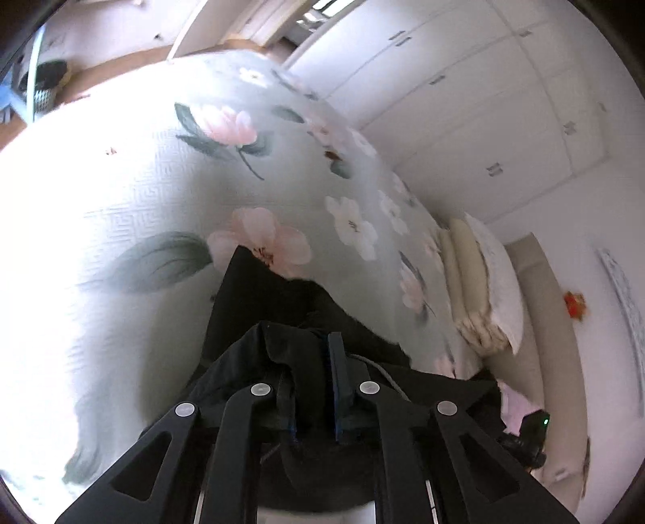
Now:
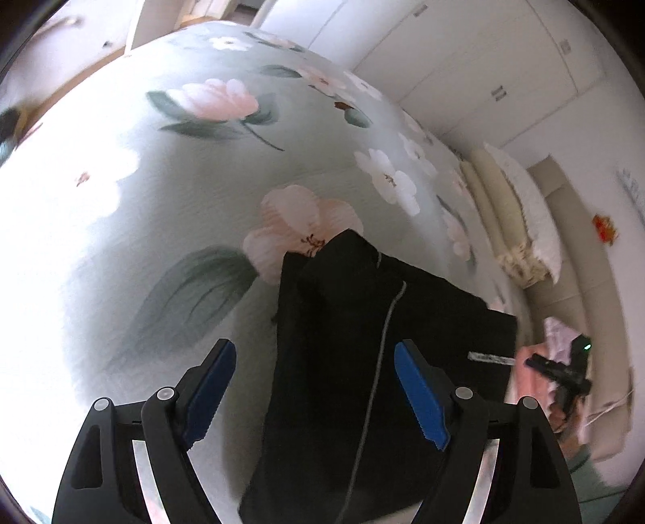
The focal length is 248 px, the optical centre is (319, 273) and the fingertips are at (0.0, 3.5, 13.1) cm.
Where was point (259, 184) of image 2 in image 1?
[234, 200]
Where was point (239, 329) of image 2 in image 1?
[185, 295]
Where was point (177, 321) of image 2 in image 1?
[143, 272]
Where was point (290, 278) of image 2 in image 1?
[233, 268]
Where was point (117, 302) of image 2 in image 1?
[105, 246]
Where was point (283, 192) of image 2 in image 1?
[251, 211]
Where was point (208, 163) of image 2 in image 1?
[202, 173]
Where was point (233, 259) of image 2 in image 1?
[197, 245]
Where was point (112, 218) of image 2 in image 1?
[121, 189]
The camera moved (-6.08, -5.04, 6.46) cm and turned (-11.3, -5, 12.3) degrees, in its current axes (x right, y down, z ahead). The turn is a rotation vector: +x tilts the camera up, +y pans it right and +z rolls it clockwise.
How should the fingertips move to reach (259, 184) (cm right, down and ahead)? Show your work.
In image 1: (234, 200)
Lens distortion: too large to triangulate
Depth: about 30.8 cm
Right of the camera: about -8.0 cm
Down from the camera: about -11.8 cm
Offset = (right, down, depth) - fingertips = (-8.0, -11.8, 30.8) - (0.0, 3.5, 13.1) = (-8.0, -15.3, 17.7) cm
Between the fingers? no
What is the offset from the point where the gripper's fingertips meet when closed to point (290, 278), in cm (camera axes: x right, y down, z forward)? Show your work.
In image 1: (233, 268)
Lens distortion: small
Corrected for the turn = (233, 268) rotated by (11.3, 5, -12.3) degrees = (251, 236)
Shift in y = 236 - 278 = -42 px
Pixels from centre = 236 - 273 = -37 px
Depth = (focal length * move down - pixels from centre * move ahead) / shift = (248 * (-5.04) - (-37) * 6.46) / (-42) = (-1249.92 - (-239.02)) / (-42) = -1010.9 / (-42) = 24.1 cm
Right of the camera = (x - centre x) * depth / focal length = (290 - 319) * 24.1 / 248 = -2.8 cm
Down from the camera = (y - centre y) * depth / focal length = (278 - 273) * 24.1 / 248 = 0.5 cm
Offset = (right, down, depth) - fingertips = (-2.8, 0.5, 24.1) - (0.0, 3.5, 13.1) = (-2.8, -3.0, 11.0) cm
Between the fingers? no
